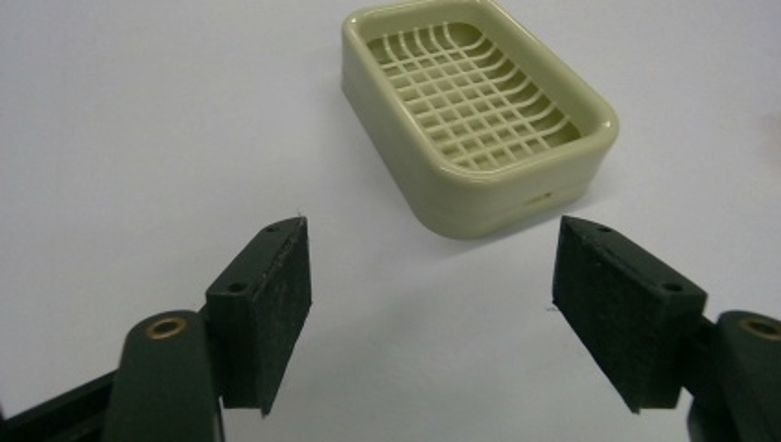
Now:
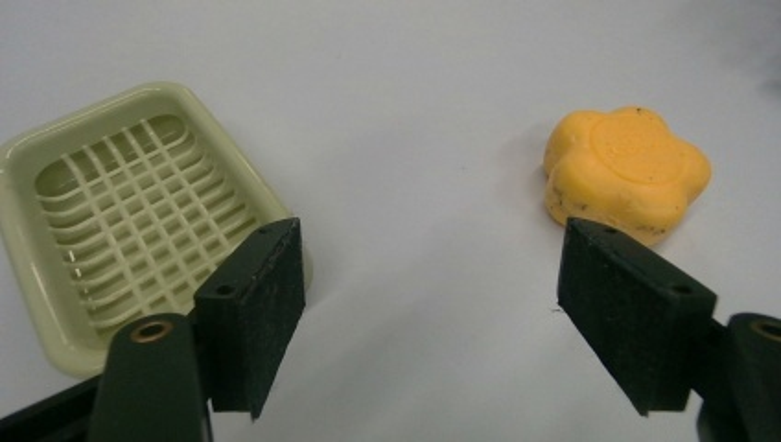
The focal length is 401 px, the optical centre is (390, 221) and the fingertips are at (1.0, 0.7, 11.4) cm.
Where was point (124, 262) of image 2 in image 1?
[443, 123]
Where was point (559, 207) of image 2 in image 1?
out of view
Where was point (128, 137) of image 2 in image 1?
[430, 34]
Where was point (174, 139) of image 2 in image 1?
[466, 44]
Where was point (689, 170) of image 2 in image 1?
out of view
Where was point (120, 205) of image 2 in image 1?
[432, 82]
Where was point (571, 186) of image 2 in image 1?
out of view
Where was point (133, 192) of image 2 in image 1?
[440, 75]
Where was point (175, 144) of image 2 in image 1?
[469, 48]
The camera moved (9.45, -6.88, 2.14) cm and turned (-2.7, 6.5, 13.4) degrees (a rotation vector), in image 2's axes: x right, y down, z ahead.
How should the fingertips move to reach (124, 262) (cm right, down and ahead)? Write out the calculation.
Same point in image 1: (443, 123)
Lens distortion: small
Without the rotation = (443, 123) rotated by (2.7, -6.5, -13.4) degrees = (372, 99)
Disparity in x = 372 − 124 = 248 px
Pixels from centre = 372 − 390 = -18 px
Depth = (focal length × move right − pixels from centre × move ahead) / disparity = (401 × 9.45 − (-18) × 2.14) / 248 = (3789.45 − (-38.52)) / 248 = 3827.97 / 248 = 15.4 cm
Right of the camera = (x − centre x) × depth / focal length = (124 − 390) × 15.4 / 401 = -10.2 cm
Down from the camera = (y − centre y) × depth / focal length = (262 − 221) × 15.4 / 401 = 1.6 cm
From the fingertips = (right, down, depth) − fingertips = (-10.2, 1.6, 15.4) − (1.0, 0.7, 11.4) = (-11.2, 0.9, 4.0) cm
Between the fingers? no
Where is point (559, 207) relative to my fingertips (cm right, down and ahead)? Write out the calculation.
Same point in image 1: out of view, so can't triangulate
Estimated depth ≈ 17.1 cm
Right of the camera = (x − centre x) × depth / focal length = (559 − 390) × 17.1 / 401 = 7.2 cm
Down from the camera = (y − centre y) × depth / focal length = (207 − 221) × 17.1 / 401 = -0.6 cm
From the fingertips = (right, down, depth) − fingertips = (7.2, -0.6, 17.1) − (1.0, 0.7, 11.4) = (6.2, -1.3, 5.7) cm
Between the fingers? no
